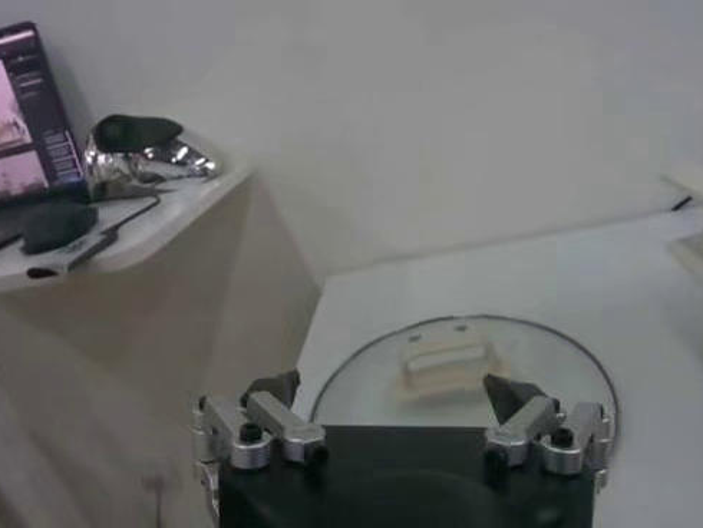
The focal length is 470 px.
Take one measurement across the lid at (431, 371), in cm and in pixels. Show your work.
True size ~ 27.1 cm
Edge pixels: (337, 371), (603, 371)
Apparent size = 603 - 337 = 266 px
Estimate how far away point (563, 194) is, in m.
0.707
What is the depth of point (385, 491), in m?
0.133
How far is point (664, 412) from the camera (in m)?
0.384
